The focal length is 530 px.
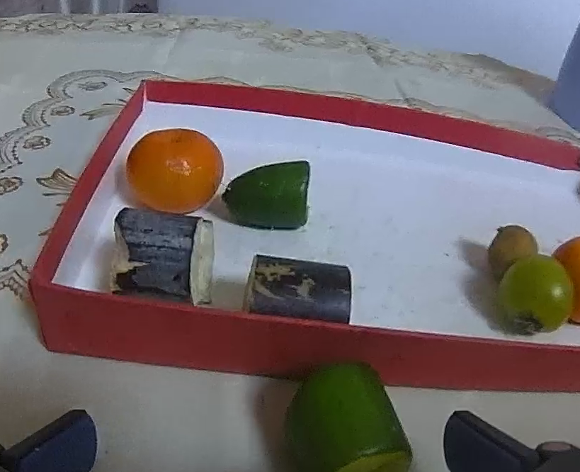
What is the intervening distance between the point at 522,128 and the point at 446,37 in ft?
2.323

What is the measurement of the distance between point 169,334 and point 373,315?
0.087 meters

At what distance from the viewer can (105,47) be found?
44.9 cm

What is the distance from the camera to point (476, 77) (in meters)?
0.561

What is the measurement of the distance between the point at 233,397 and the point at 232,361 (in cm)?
1.2

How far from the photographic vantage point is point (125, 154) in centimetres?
26.7

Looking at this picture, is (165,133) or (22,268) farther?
(165,133)

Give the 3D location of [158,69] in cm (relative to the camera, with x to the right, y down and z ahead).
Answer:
(-10.7, -13.9, 41.3)

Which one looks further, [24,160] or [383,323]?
[24,160]

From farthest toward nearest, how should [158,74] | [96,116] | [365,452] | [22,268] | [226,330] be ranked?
[158,74], [96,116], [22,268], [226,330], [365,452]

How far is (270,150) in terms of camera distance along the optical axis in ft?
1.015

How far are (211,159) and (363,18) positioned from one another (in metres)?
0.984

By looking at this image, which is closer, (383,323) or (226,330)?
(226,330)

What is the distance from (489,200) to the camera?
30.8cm

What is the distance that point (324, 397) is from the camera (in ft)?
0.469

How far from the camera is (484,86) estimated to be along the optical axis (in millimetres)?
539

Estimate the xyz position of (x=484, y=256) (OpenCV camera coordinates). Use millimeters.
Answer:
(100, 9, 260)

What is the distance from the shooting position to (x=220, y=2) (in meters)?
1.169

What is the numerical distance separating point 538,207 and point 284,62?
26.7 cm

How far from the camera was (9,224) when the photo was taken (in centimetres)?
22.5

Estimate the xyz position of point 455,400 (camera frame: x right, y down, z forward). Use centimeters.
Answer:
(6.1, 5.9, 18.0)

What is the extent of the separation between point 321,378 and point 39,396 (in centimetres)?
9.3

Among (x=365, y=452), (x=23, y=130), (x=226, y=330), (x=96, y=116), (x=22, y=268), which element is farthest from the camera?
(x=96, y=116)
